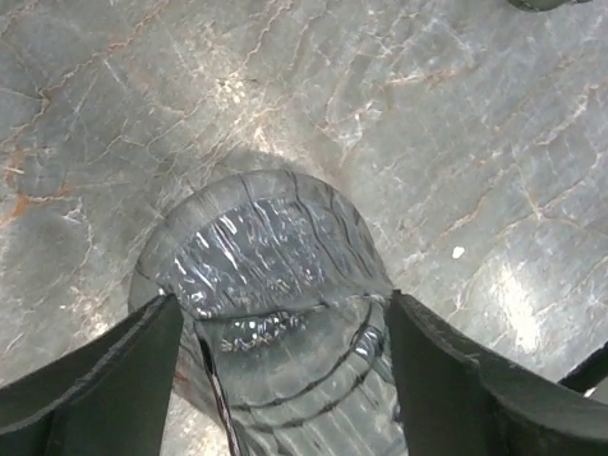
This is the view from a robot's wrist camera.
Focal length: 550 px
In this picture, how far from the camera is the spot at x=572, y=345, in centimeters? Its depth is about 37.6cm.
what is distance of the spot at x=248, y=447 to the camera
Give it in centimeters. Roughly 16.2cm from the viewpoint.
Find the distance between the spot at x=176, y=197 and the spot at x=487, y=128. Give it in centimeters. It's about 15.9cm.
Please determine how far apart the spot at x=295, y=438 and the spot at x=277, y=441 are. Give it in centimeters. That's roughly 0.6cm.
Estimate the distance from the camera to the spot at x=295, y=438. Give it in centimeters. 16.7cm from the camera.
